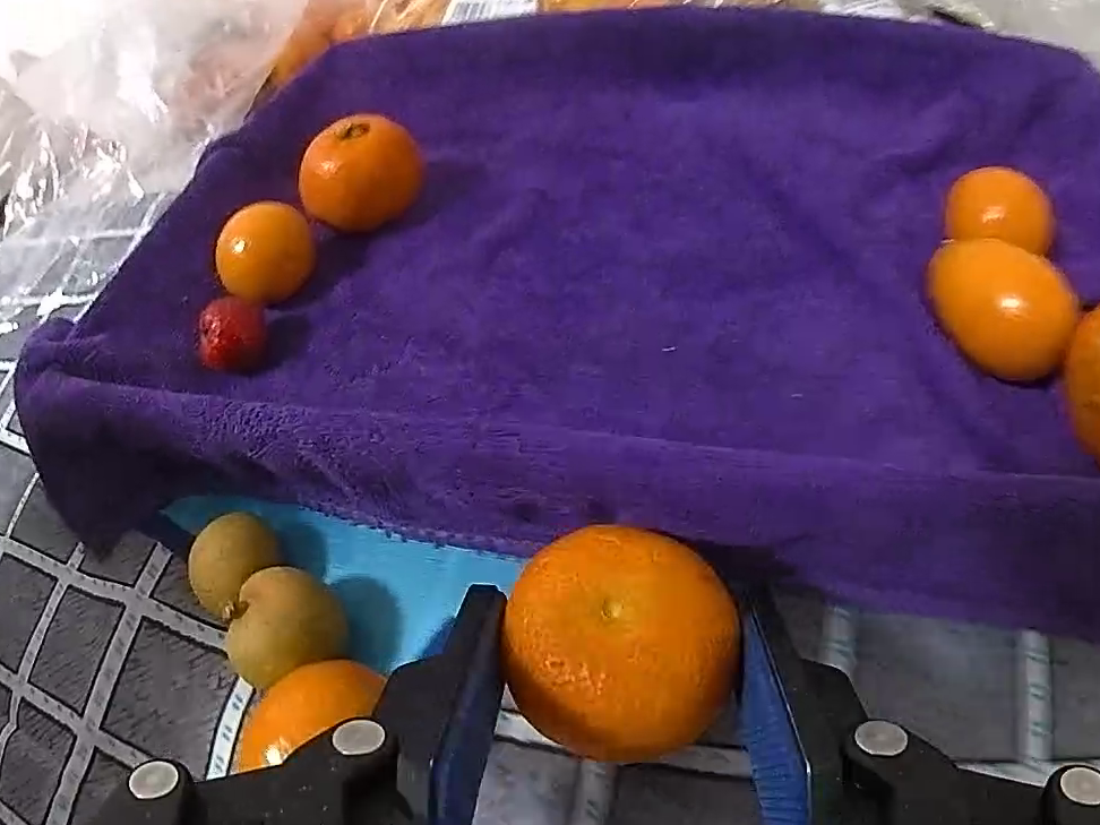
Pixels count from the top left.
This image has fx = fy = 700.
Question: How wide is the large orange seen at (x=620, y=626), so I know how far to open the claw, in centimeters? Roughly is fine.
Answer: 4 centimeters

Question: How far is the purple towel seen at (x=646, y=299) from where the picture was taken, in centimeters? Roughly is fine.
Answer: 18 centimeters

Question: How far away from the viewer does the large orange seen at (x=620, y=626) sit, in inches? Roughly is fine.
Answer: 4 inches

